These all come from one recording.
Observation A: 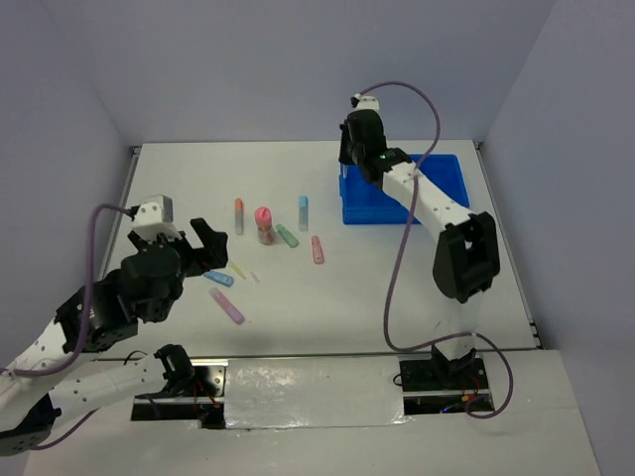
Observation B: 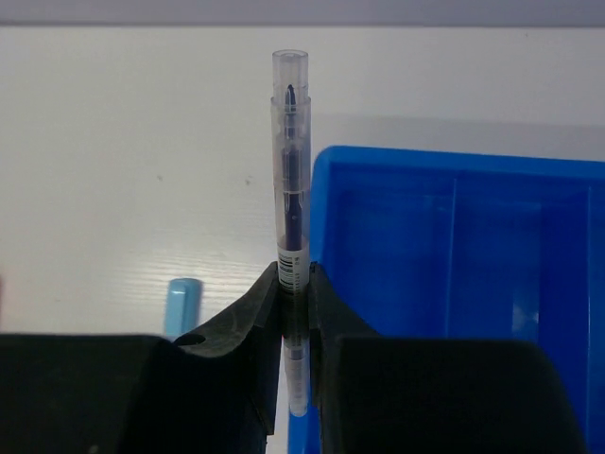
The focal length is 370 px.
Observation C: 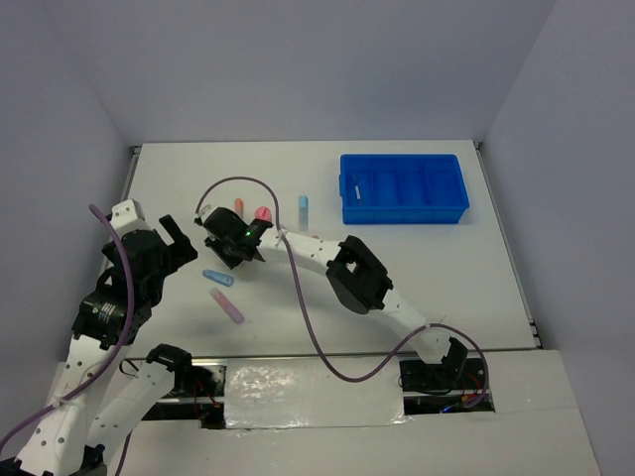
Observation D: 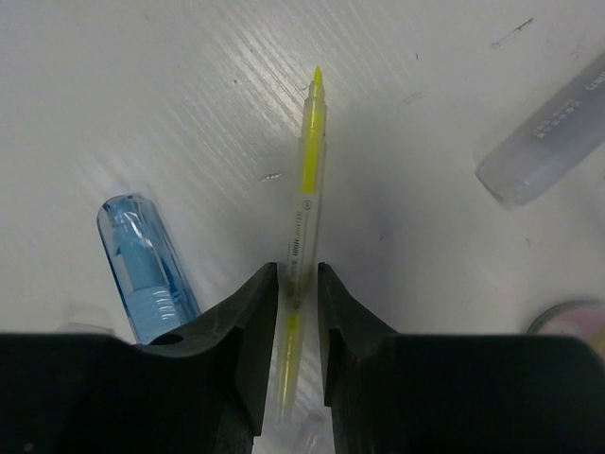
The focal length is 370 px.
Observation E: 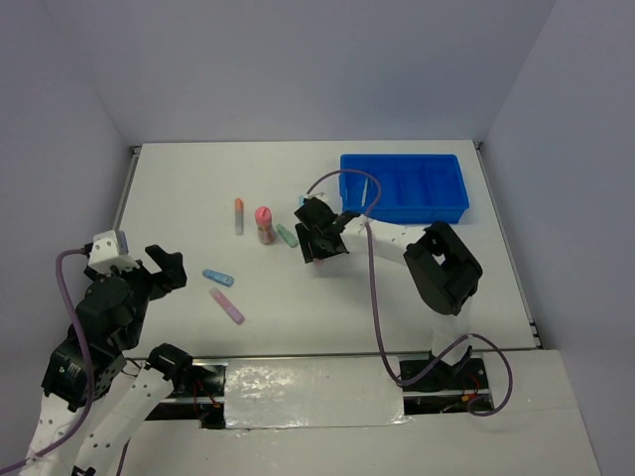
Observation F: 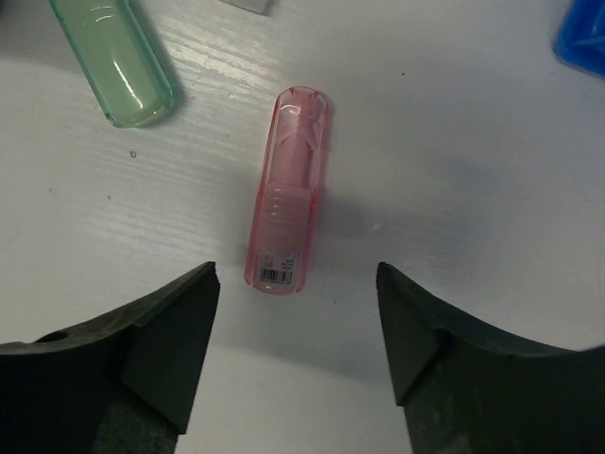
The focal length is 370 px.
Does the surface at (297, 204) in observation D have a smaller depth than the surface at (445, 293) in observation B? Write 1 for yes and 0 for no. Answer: 1
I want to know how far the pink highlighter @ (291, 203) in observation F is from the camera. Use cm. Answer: 14.8 cm
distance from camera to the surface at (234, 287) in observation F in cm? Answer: 17.2 cm
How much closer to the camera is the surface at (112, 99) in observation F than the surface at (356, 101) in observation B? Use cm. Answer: 18.7 cm
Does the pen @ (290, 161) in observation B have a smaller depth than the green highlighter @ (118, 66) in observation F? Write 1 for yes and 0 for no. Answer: 1
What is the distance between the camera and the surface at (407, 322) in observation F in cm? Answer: 9.9 cm
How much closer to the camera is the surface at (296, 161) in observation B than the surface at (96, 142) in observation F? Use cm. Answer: 5.6 cm
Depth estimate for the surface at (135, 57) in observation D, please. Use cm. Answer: 13.5 cm
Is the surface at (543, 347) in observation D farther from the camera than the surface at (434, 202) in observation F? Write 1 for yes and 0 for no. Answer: 0
